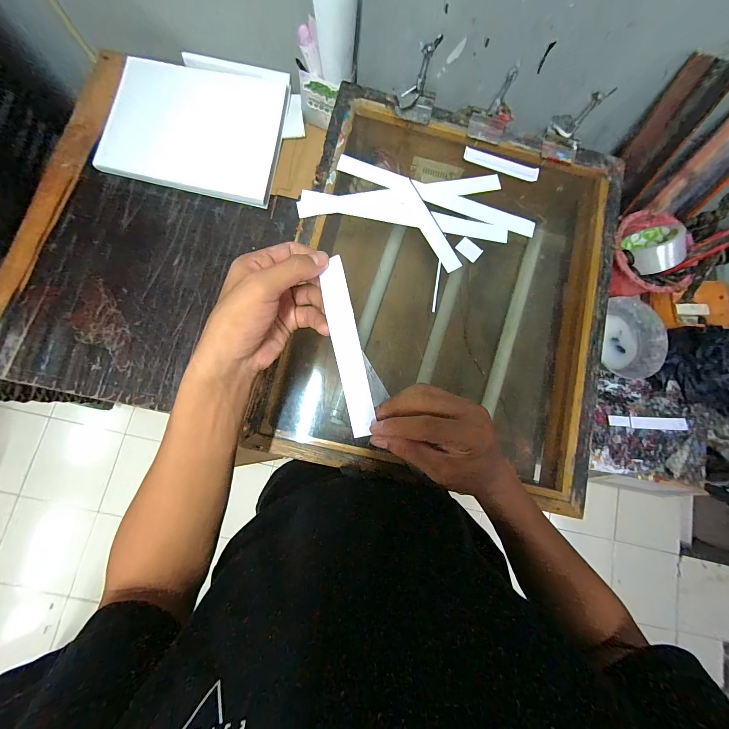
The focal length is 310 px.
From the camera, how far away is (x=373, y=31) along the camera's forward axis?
561 mm

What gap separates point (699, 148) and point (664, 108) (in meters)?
0.112

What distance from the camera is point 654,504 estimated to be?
1.370m

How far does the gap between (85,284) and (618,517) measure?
79.11 inches

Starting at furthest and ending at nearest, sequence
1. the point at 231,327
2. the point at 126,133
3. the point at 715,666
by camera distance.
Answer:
the point at 715,666 > the point at 126,133 > the point at 231,327

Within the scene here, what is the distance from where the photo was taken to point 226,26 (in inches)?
23.56

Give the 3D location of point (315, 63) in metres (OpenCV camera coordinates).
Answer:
(-0.088, -0.540, 0.564)

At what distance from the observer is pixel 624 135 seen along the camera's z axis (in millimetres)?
583

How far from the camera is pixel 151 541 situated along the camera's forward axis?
261mm

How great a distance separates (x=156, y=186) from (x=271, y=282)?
0.608 meters

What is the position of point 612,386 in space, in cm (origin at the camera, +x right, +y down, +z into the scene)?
(50.6, 4.4, 64.2)

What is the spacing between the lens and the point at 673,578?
4.433 ft

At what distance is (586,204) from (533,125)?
0.189 m

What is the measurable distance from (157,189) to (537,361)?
0.828 metres

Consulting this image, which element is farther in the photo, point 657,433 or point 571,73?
point 657,433

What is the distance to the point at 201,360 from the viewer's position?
242 mm

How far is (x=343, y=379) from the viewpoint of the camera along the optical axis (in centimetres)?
27.0

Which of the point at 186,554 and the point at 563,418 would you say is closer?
the point at 186,554

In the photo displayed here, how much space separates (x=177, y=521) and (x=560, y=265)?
0.738m

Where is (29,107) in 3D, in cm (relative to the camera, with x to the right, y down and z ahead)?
(-70.4, -54.1, 66.2)

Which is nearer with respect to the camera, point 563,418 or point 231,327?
point 231,327

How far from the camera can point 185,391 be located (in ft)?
0.807

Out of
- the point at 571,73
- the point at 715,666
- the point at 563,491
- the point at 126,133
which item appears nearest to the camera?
the point at 563,491
